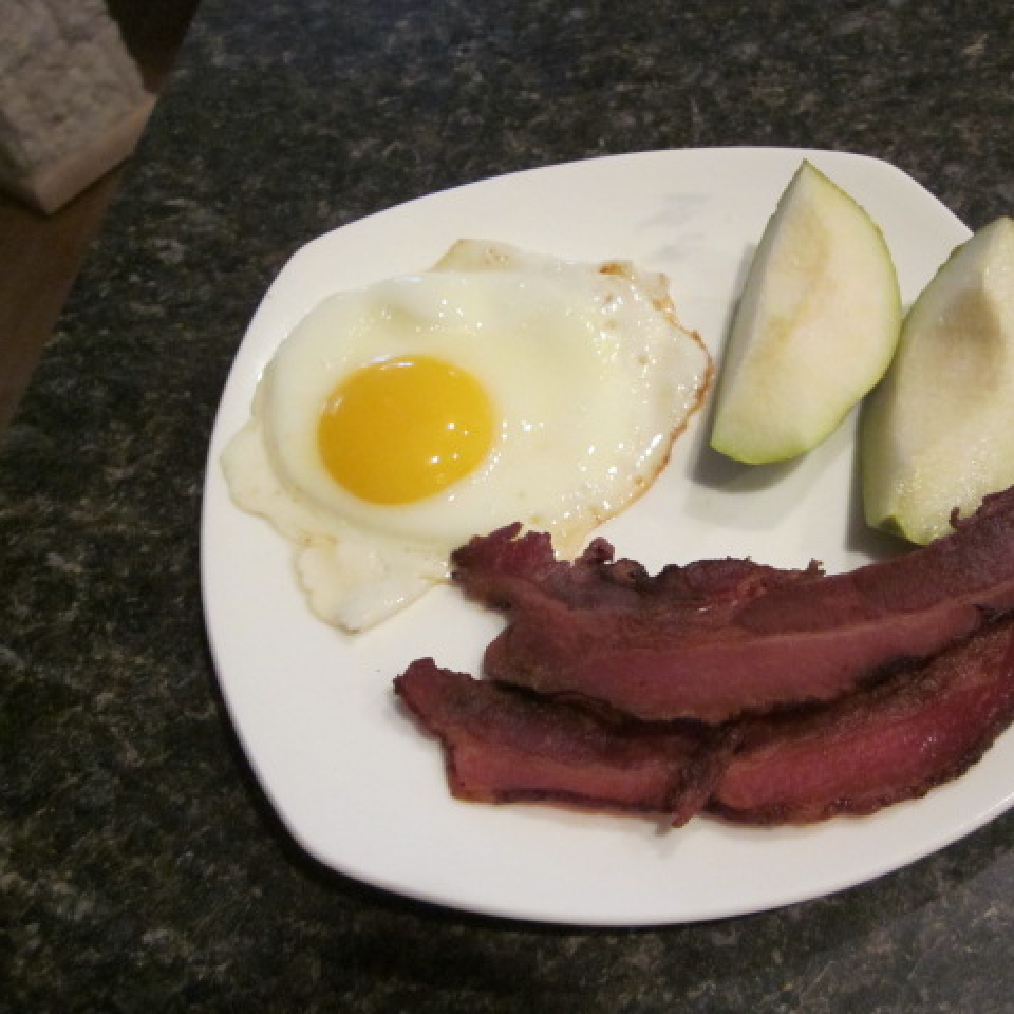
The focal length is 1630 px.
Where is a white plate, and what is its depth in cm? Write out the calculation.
Location: (685, 516)
Opposite edges: (273, 801), (964, 237)
Apparent size = √((964 − 273)² + (801 − 237)²) = 892 px
Actual size ≈ 20.4 cm
Distance = focal length × actual size ÷ apparent size = 1630 × 20.4 ÷ 892 = 37.3 cm
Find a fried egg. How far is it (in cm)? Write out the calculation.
Location: (463, 419)
Opposite edges: (243, 508), (687, 330)
Apparent size = √((687 − 243)² + (508 − 330)²) = 478 px
Actual size ≈ 12.0 cm
Distance = focal length × actual size ÷ apparent size = 1630 × 12.0 ÷ 478 = 40.9 cm
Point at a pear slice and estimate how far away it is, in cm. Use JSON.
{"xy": [974, 383], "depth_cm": 39.6}
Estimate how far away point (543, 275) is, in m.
0.426
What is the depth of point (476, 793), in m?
0.355
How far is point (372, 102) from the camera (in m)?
0.516
